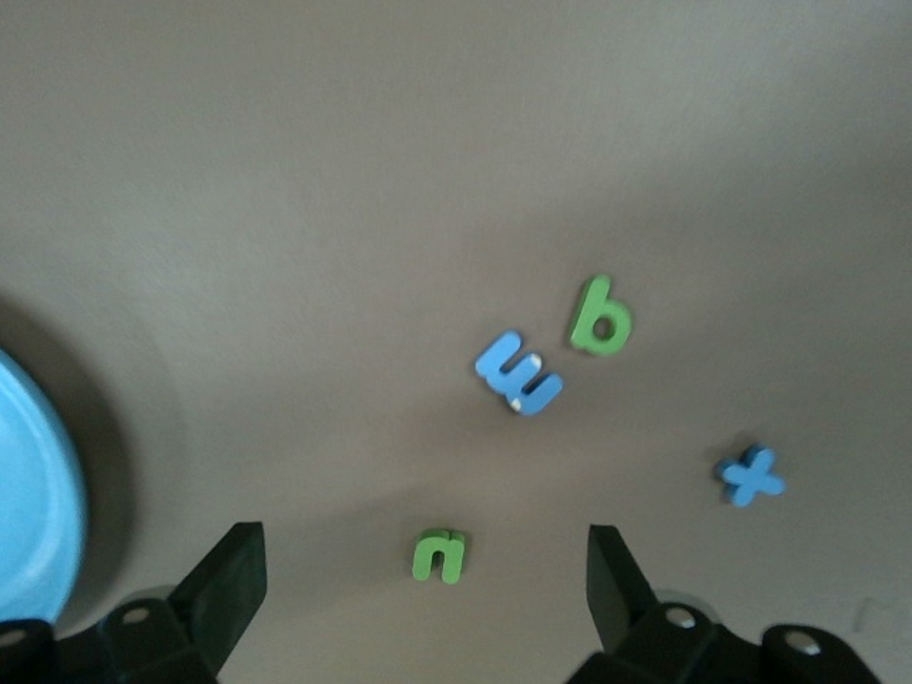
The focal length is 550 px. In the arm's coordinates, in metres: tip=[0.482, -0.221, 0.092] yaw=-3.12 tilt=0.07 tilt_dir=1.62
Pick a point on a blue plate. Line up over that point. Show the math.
Blue plate: at (43, 492)
Going straight down, the gripper lands at: (438, 447)
Offset right in the image ≈ -0.183 m
Offset up in the image ≈ -0.015 m
Image right, in the arm's axes = (cos(yaw), sin(yaw)) = (cos(-3.12), sin(-3.12)) = (-1.000, -0.022)
Image up, in the arm's axes = (-sin(yaw), cos(yaw)) = (0.022, -1.000)
Move = offset right × image right + offset up × image up = -0.183 × (-1.000, -0.022) + (-0.015) × (0.022, -1.000) = (0.183, 0.019) m
Goal = tip + move = (0.482, -0.221) + (0.183, 0.019) = (0.665, -0.202) m
Length of the move = √(0.183² + 0.019²) = 0.184 m
Lined up before moving (within 0.02 m)? 0.184 ≥ 0.02, so no
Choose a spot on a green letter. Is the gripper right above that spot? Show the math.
Green letter: at (596, 307)
Going straight down, the gripper lands at: (438, 447)
Offset right in the image ≈ 0.071 m
Offset up in the image ≈ 0.065 m
Image right, in the arm's axes = (cos(yaw), sin(yaw)) = (cos(-3.12), sin(-3.12)) = (-1.000, -0.022)
Image up, in the arm's axes = (-sin(yaw), cos(yaw)) = (0.022, -1.000)
Move = offset right × image right + offset up × image up = 0.071 × (-1.000, -0.022) + 0.065 × (0.022, -1.000) = (-0.070, -0.067) m
Goal = tip + move = (0.482, -0.221) + (-0.070, -0.067) = (0.412, -0.288) m
Length of the move = √((-0.070)² + (-0.067)²) = 0.097 m
Lined up (within 0.02 m)? 0.097 ≥ 0.02, so no
